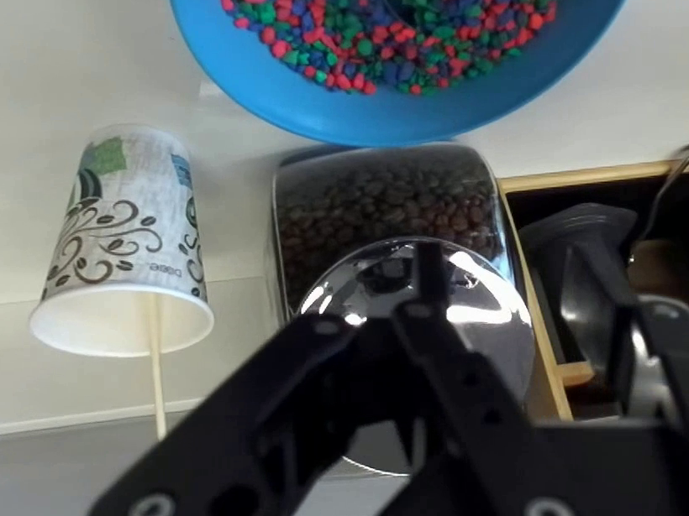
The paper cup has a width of 7.7 centimeters.
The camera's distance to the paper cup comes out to 31.8 centimeters.
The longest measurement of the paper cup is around 13.2 centimeters.
